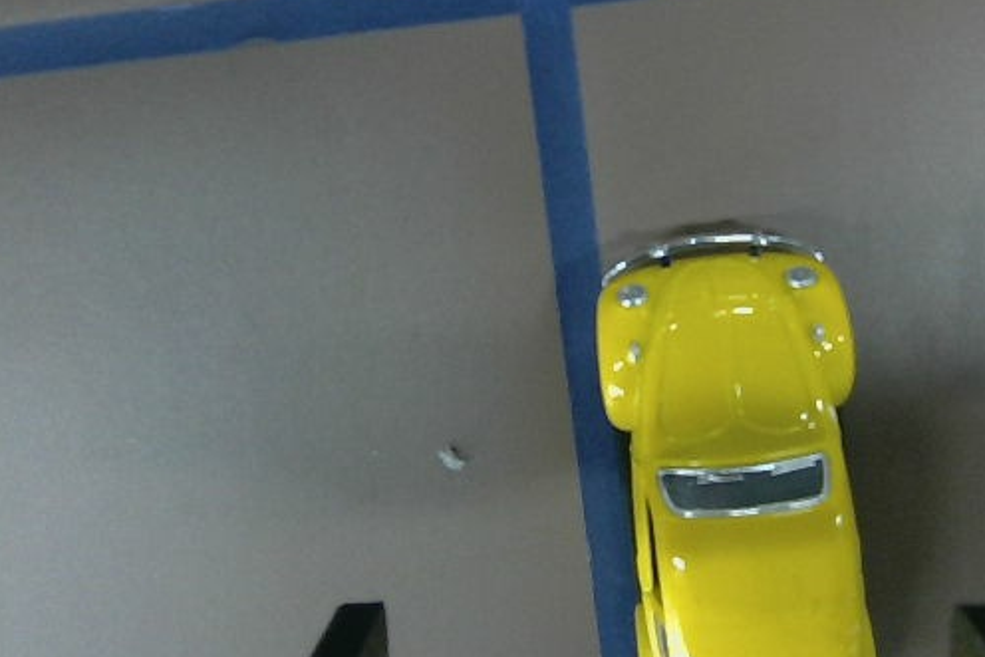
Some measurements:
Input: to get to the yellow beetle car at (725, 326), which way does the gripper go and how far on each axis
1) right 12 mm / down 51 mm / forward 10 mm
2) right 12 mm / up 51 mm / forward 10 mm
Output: 2) right 12 mm / up 51 mm / forward 10 mm
